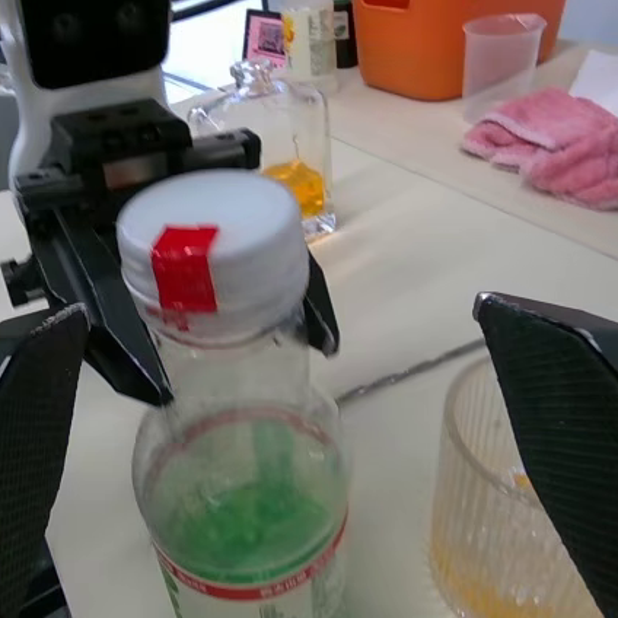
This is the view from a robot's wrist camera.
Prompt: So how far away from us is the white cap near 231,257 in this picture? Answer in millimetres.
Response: 95 mm.

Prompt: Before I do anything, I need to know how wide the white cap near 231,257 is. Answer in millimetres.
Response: 34 mm.

